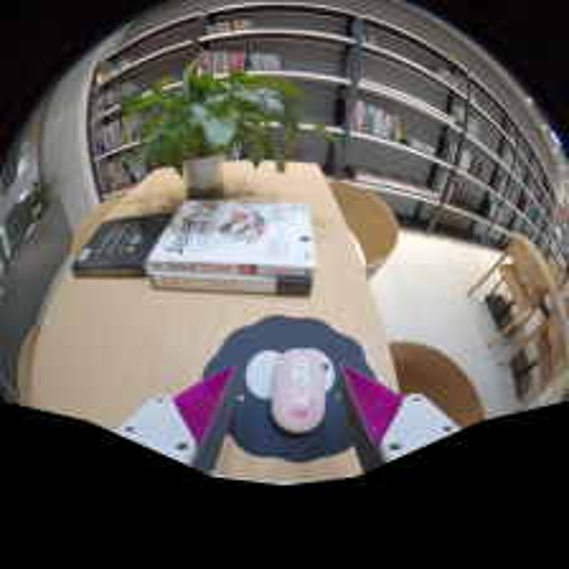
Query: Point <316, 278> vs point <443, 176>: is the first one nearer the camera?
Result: Yes.
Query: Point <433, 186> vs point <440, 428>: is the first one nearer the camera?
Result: No.
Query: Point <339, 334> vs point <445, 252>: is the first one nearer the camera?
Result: Yes.
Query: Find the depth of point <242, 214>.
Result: 0.402 metres from the camera.
